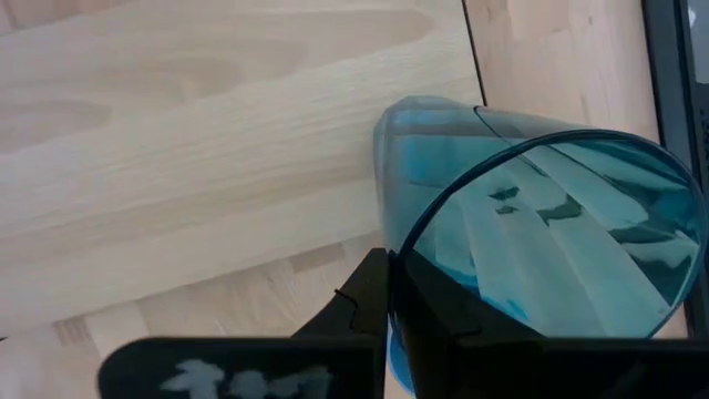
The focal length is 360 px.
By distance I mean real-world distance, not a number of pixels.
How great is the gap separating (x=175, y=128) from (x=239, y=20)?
0.086 m

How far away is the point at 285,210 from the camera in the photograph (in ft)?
0.864

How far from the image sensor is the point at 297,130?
0.255m

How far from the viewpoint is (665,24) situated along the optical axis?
11.50 inches

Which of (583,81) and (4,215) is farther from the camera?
(583,81)

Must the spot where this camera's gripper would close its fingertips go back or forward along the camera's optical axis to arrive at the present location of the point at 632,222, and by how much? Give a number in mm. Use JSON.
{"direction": "forward", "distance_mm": 23}

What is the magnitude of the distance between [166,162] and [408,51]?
7.40 inches

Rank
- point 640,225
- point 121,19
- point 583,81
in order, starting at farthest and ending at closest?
point 583,81 > point 121,19 > point 640,225

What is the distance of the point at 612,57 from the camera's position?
1.001 feet

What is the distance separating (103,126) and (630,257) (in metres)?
0.309

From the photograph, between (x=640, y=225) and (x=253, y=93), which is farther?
(x=253, y=93)

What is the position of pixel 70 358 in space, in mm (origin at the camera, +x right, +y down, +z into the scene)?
(-253, 139, 315)

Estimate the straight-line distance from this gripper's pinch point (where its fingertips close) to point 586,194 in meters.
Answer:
0.087

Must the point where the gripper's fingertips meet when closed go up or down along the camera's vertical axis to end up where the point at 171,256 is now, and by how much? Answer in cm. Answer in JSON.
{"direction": "down", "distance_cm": 2.2}

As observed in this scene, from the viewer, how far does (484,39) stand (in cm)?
29.7

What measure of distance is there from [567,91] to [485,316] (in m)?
0.314

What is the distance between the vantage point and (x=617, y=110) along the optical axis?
31.3 centimetres

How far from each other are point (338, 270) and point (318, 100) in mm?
148

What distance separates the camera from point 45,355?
0.313 m

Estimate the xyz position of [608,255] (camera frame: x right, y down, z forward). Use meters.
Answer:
(0.098, 0.021, 0.137)

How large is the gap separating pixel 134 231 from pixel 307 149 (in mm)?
139

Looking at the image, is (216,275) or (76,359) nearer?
(216,275)

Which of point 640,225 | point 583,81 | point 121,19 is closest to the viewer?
point 640,225

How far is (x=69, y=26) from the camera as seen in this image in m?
0.235

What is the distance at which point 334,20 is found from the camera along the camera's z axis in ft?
0.806

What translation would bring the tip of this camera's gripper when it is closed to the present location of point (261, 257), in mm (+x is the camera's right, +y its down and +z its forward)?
(-80, 23, 159)

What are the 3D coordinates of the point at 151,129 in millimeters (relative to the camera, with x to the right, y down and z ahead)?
(-143, -51, 248)
